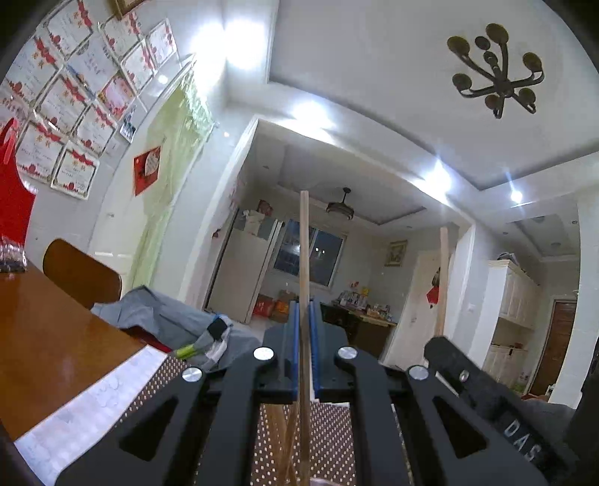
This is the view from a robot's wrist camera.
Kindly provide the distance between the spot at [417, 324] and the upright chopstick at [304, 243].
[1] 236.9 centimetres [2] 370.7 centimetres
2
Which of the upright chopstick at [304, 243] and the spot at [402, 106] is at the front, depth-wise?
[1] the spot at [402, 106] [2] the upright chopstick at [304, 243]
2
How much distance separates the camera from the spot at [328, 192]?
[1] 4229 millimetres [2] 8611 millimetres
1
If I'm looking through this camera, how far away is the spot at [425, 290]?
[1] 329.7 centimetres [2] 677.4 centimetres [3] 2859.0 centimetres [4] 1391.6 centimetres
1
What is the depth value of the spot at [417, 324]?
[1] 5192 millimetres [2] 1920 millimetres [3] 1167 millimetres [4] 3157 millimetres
4
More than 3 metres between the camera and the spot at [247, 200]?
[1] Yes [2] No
1
